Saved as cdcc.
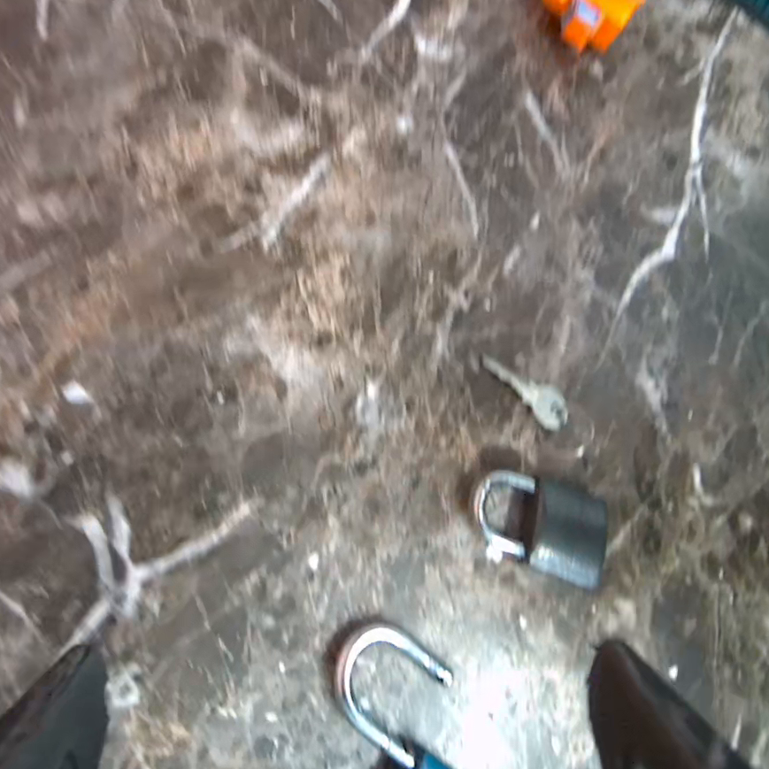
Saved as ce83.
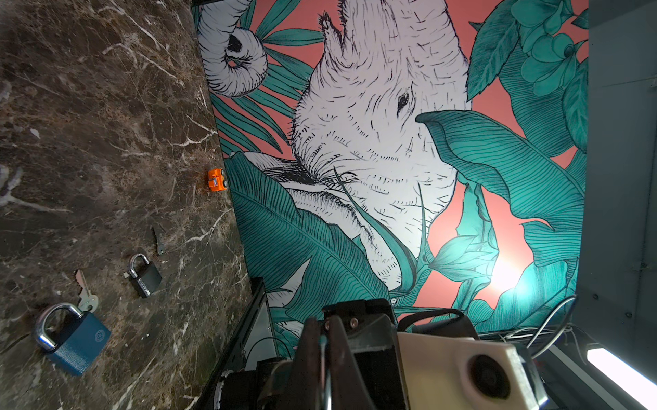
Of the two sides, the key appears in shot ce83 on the left.
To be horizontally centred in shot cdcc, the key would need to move left.
